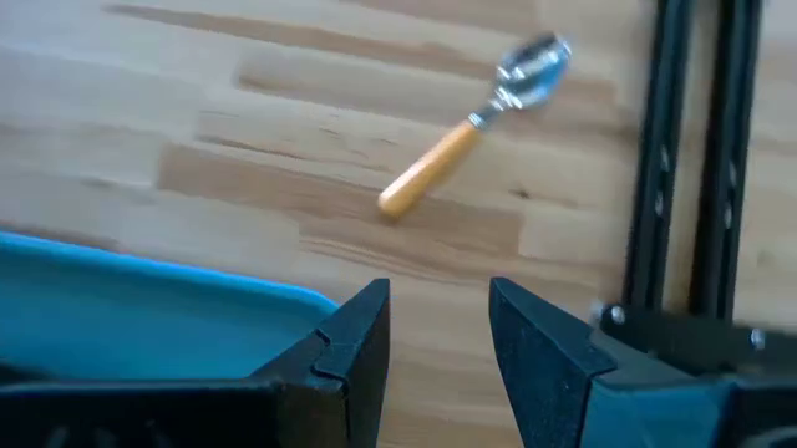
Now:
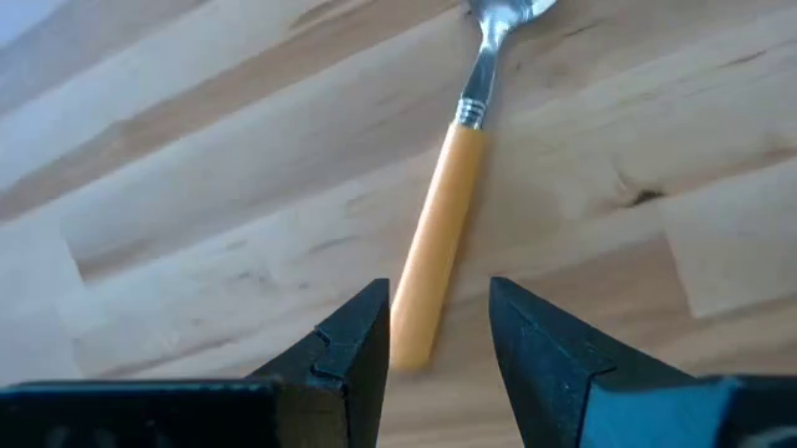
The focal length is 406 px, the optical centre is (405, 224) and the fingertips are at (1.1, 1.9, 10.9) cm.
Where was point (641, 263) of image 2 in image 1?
[507, 220]
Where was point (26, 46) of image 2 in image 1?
out of view
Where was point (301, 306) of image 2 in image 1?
[351, 161]
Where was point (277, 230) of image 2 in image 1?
[362, 121]
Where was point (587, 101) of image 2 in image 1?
[520, 146]
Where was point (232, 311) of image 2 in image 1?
[313, 145]
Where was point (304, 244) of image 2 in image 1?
[371, 135]
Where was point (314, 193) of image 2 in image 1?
[390, 115]
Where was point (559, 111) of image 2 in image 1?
[509, 144]
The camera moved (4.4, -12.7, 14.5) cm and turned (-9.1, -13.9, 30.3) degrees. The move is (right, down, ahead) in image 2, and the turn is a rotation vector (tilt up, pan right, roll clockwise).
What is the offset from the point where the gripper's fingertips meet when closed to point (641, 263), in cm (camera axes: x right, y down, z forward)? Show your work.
Same point in image 1: (507, 220)
Lens distortion: small
Corrected for the turn = (507, 220) rotated by (9.1, 13.9, -30.3) degrees = (584, 69)
Parallax in y = 69 - 263 = -194 px
Pixels from centre = 69 - 224 = -155 px
Depth = (focal length * move down - pixels from centre * move ahead) / parallax = (406 * (-12.7) - (-155) * 14.5) / (-194) = (-5156.2 - (-2247.5)) / (-194) = -2908.7 / (-194) = 15.0 cm
Right of the camera = (x - centre x) * depth / focal length = (641 - 405) * 15.0 / 406 = 8.7 cm
Down from the camera = (y - centre y) * depth / focal length = (263 - 224) * 15.0 / 406 = 1.4 cm
Offset = (right, down, depth) - fingertips = (8.7, 1.4, 15.0) - (1.1, 1.9, 10.9) = (7.6, -0.5, 4.1) cm
If I closed now, would that point be between the fingertips? no
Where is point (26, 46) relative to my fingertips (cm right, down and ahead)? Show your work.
Same point in image 1: out of view, so can't triangulate
Depth ≈ 18.2 cm
Right of the camera ≈ -17.2 cm
Down from the camera ≈ -8.1 cm
Offset = (right, down, depth) - fingertips = (-17.2, -8.1, 18.2) - (1.1, 1.9, 10.9) = (-18.3, -10.0, 7.3) cm
If I closed now, would that point be between the fingertips? no
